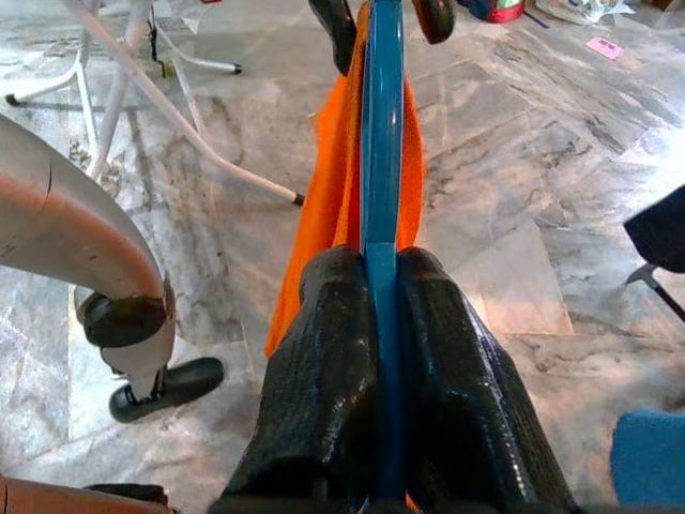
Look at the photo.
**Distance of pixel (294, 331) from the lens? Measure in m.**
It's 0.067 m away.

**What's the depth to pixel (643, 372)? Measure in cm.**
The depth is 88.5 cm.

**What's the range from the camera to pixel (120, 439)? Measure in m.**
0.676 m from the camera.

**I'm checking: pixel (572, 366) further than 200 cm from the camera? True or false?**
false

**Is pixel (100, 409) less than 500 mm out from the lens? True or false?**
false

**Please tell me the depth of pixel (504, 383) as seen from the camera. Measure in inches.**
Estimated at 2.4 in.

